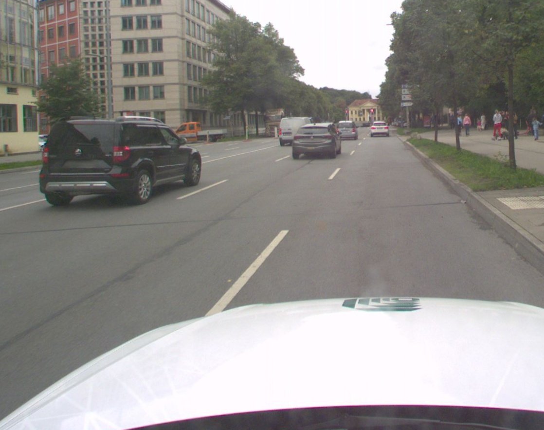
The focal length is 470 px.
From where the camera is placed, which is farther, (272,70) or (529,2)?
(272,70)

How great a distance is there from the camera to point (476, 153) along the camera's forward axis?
47.5ft

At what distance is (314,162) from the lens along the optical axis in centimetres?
1720

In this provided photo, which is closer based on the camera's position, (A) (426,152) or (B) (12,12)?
(A) (426,152)

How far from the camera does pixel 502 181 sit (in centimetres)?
825

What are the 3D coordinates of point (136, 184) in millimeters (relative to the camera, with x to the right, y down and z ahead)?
(-2388, -631, 9597)

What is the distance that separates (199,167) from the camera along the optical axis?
1668 cm

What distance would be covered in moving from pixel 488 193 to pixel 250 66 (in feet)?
185

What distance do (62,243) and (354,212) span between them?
4.05 m

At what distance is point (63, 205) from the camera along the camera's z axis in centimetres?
1011

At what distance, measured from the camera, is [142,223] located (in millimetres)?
7967

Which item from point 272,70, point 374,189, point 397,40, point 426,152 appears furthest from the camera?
point 272,70

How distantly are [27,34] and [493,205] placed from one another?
39819 millimetres

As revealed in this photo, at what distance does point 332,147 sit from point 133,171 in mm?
10260

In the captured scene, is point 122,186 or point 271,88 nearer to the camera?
point 122,186

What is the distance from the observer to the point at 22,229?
806 centimetres

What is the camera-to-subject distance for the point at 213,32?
61.4 meters

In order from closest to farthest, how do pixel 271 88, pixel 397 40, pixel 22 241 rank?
pixel 22 241 → pixel 397 40 → pixel 271 88

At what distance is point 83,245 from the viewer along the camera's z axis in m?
6.83

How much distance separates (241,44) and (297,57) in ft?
54.8

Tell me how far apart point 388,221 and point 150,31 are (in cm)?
6236

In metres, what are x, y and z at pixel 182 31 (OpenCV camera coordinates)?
(-11.49, -23.90, 62.92)

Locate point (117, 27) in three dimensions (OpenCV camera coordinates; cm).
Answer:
(-1945, -2391, 6300)
